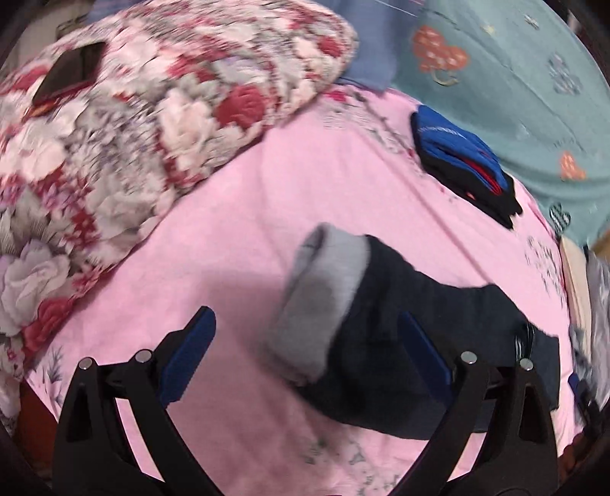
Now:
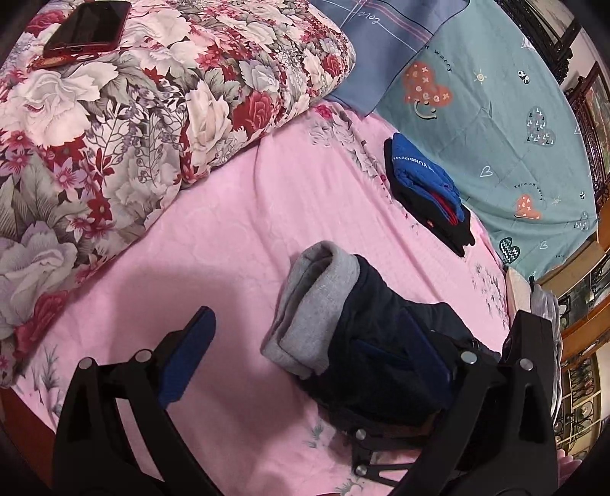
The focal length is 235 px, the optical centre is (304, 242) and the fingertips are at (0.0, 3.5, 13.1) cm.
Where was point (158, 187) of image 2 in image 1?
[147, 196]
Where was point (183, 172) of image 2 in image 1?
[172, 177]
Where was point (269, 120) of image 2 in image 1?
[267, 112]
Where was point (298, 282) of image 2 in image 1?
[301, 273]
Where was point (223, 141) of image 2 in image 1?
[213, 140]
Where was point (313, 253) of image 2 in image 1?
[315, 240]
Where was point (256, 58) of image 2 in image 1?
[235, 54]
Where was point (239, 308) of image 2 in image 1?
[240, 305]
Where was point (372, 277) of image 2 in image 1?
[389, 260]
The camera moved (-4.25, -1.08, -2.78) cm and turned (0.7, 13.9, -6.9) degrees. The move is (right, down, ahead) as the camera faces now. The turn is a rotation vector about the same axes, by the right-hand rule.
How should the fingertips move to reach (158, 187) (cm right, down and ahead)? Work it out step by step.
Match in image 1: (147, 196)
Lens distortion: too large to triangulate
Estimated depth ≈ 14.6 cm
Right of the camera ≈ -10.8 cm
Down from the camera ≈ -4.1 cm
From the fingertips = (right, down, depth) - fingertips = (-10.8, -4.1, 14.6) - (0.0, 3.5, 13.1) = (-10.8, -7.6, 1.5) cm
Between the fingers? no
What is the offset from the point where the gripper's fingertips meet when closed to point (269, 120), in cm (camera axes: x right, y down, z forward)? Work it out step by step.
Match in image 1: (267, 112)
Lens distortion: noticeable, but triangulation still works here
Without the rotation = (267, 112) rotated by (-0.7, -13.9, 6.9) degrees = (223, 101)
Parallax in x = 223 - 269 = -46 px
Pixels from centre = 223 - 304 = -81 px
Depth = (focal length * move right - pixels from centre * move ahead) / parallax = (235 * (-4.25) - (-81) * (-2.78)) / (-46) = (-998.75 - 225.18) / (-46) = -1223.93 / (-46) = 26.6 cm
Right of the camera ≈ -4.4 cm
Down from the camera ≈ -15.4 cm
From the fingertips = (right, down, depth) - fingertips = (-4.4, -15.4, 26.6) - (0.0, 3.5, 13.1) = (-4.4, -18.9, 13.5) cm
Between the fingers? no
